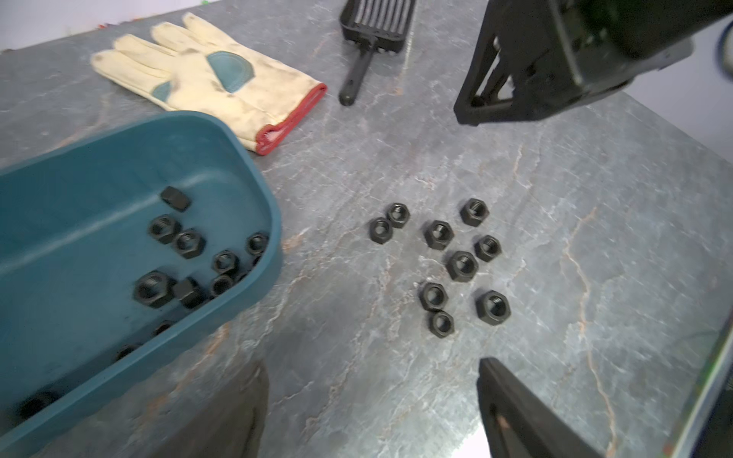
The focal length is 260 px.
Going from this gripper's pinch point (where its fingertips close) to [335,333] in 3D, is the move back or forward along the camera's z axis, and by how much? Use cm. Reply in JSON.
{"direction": "forward", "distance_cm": 11.4}

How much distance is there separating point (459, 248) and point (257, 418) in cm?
21.2

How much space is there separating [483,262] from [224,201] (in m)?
0.256

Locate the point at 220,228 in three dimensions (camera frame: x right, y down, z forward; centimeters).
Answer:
(-13.6, 0.2, 23.6)

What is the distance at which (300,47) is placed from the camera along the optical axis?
1.212ft

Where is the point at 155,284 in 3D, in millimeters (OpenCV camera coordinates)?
(-171, 44, 205)

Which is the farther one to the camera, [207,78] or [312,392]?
[207,78]

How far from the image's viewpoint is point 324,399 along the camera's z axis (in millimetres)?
189

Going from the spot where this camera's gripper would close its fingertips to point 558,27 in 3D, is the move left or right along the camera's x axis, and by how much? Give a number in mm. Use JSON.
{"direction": "right", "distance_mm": 72}

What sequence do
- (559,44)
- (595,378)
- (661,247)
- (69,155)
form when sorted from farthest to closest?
(661,247) > (595,378) > (69,155) > (559,44)

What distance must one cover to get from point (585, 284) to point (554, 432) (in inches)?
9.66

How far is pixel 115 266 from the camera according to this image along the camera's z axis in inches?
8.41

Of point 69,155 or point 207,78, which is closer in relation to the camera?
point 69,155

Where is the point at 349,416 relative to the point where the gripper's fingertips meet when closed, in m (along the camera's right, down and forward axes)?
(-0.014, 0.078, 0.090)

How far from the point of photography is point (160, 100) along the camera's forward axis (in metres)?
0.287

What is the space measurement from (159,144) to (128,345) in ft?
0.487

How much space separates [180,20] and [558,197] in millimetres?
557

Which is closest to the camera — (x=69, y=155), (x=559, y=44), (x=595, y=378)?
(x=559, y=44)

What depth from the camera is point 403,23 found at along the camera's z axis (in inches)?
15.79

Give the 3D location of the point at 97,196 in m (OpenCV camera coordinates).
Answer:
(-0.228, -0.023, 0.215)

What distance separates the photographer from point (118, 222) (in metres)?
0.230

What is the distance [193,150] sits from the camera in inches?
9.19

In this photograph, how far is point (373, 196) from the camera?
269 millimetres

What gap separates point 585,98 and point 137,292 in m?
0.296

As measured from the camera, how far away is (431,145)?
0.308 meters

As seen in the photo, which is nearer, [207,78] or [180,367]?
[180,367]

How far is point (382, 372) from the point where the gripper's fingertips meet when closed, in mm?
119
